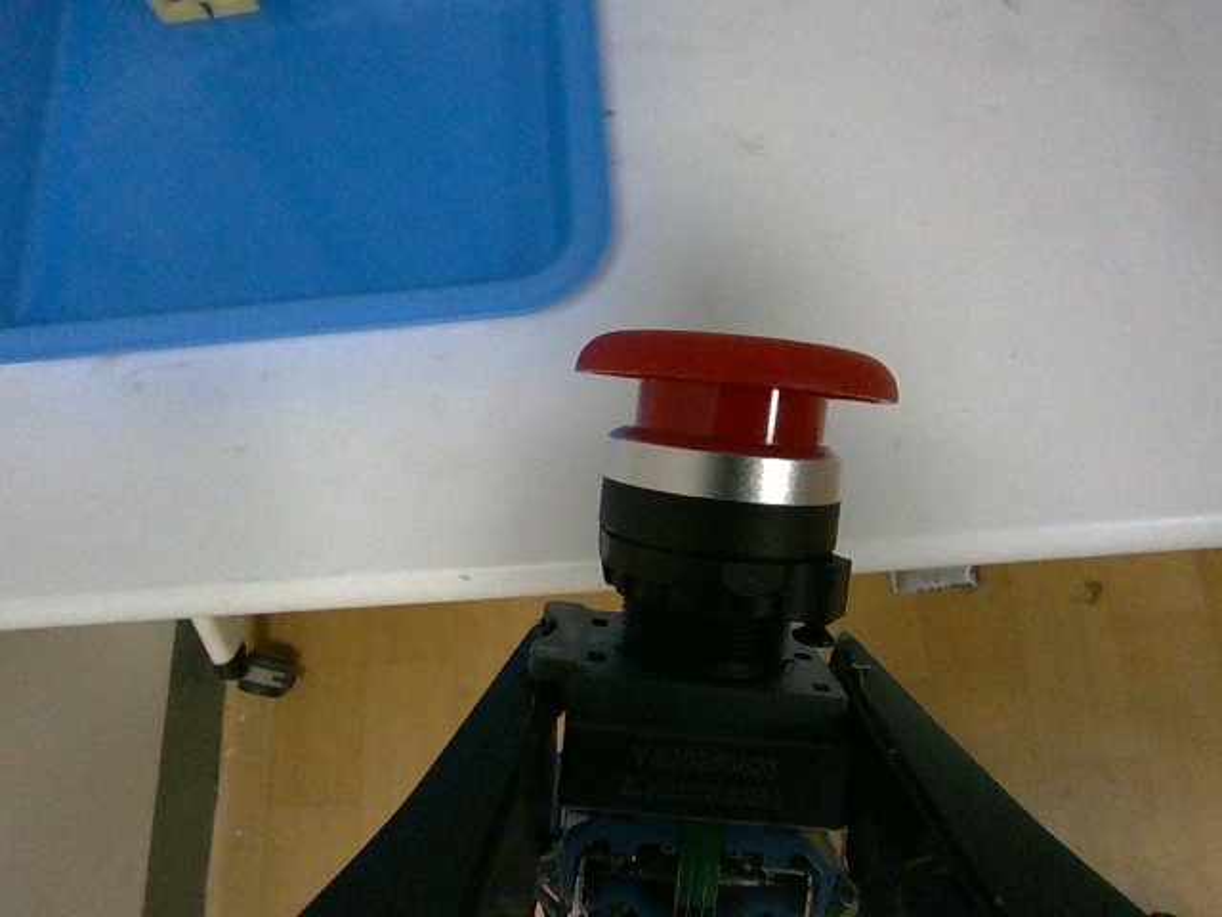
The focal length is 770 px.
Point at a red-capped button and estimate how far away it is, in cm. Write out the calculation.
Location: (718, 392)
Edge pixels: (731, 450), (740, 336)
Span in the image = √((740 − 731)² + (450 − 336)²) = 114 px
Physical span ≈ 1.2 cm
Distance from the camera = focal length × physical span / span in the image = 770 × 1.2 / 114 = 8.1 cm
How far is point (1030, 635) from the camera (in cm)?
102.1
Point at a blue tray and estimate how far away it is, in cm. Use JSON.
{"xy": [298, 167], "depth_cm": 32.4}
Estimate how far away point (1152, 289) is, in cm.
28.5
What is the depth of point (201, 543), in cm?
28.2
